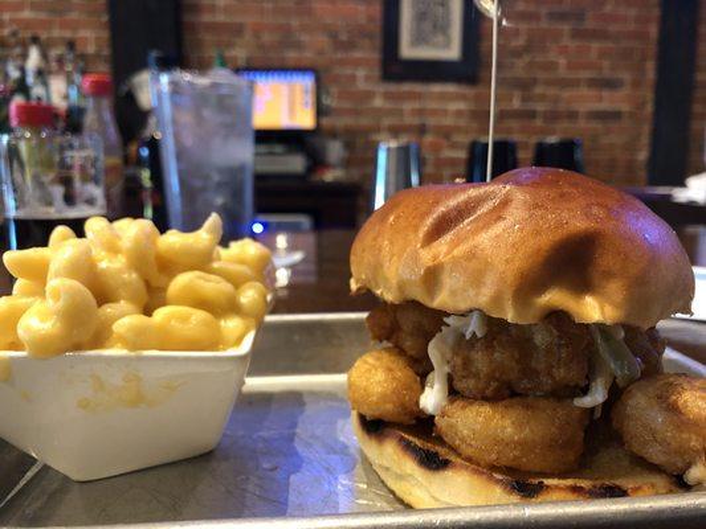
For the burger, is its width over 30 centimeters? nope
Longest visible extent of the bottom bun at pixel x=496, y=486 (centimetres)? 11.4 centimeters
